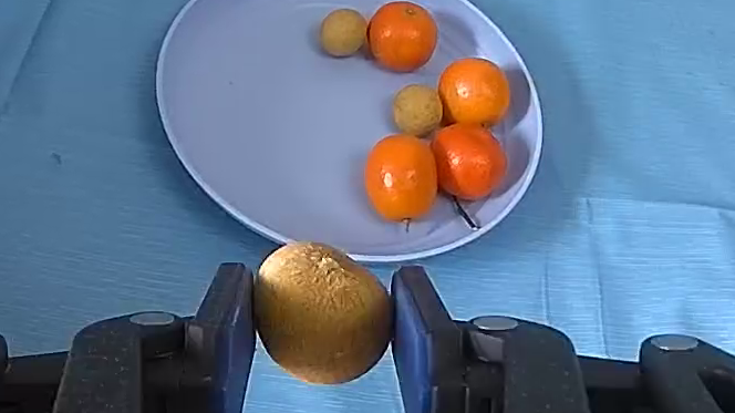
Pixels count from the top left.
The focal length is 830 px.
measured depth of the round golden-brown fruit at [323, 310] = 12.9 cm
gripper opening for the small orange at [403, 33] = 3.8 cm
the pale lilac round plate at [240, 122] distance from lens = 39.9 cm
